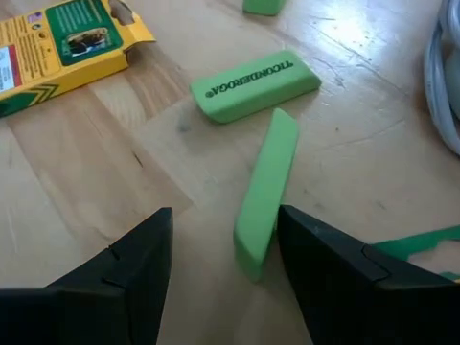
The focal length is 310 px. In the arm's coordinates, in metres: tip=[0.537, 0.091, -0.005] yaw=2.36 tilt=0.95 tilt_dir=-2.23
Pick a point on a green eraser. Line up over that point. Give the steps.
Green eraser: pixel (274, 78)
Spot straight below the gripper: (232, 222)
Offset right in the picture ≈ 0.022 m
Offset up in the picture ≈ 0.063 m
Picture right, in the arm's axes = (cos(yaw), sin(yaw)) = (cos(2.36), sin(2.36)) = (-0.710, 0.704)
Picture up, in the arm's axes = (-sin(yaw), cos(yaw)) = (-0.704, -0.710)
Move = offset right × picture right + offset up × picture up = 0.022 × (-0.710, 0.704) + 0.063 × (-0.704, -0.710) = (-0.060, -0.029) m
New position = tip + move = (0.537, 0.091) + (-0.060, -0.029) = (0.477, 0.062) m
Length of the move = √((-0.060)² + (-0.029)²) = 0.067 m
Already lined up (within 0.02 m)? 0.067 ≥ 0.02, so no
